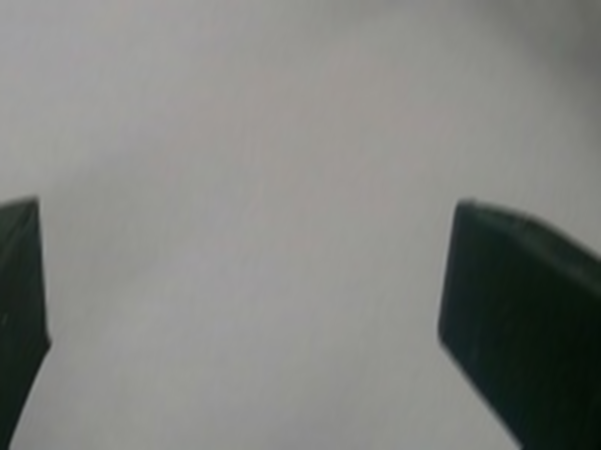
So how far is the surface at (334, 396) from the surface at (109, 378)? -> 2.6 inches
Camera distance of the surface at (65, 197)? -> 6.3 inches
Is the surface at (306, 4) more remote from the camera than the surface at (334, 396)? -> yes
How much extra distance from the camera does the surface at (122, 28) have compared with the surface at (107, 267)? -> 1.4 inches
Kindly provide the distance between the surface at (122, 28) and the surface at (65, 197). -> 2.5 inches
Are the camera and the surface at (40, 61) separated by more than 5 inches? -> yes
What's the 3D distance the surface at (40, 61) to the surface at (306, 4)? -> 4.6 inches
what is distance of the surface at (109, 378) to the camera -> 5.9 inches
